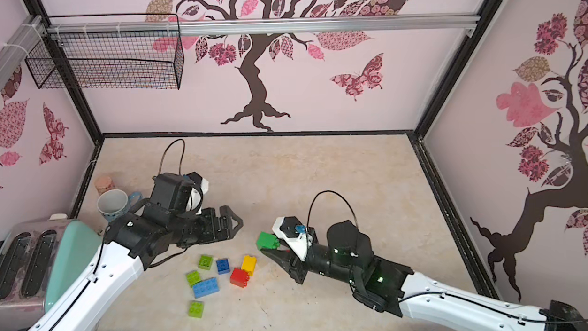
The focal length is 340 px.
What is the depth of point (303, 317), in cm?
84.7
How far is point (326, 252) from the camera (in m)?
0.652
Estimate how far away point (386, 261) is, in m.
0.620
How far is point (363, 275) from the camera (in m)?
0.591
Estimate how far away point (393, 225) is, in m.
1.012
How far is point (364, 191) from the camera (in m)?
1.079
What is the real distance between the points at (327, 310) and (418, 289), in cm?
34.7
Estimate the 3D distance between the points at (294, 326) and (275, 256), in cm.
25.7
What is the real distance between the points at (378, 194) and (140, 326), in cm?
77.9
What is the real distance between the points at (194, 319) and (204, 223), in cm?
31.6
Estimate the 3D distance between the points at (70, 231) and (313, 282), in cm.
61.1
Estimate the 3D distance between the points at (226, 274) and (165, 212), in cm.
40.1
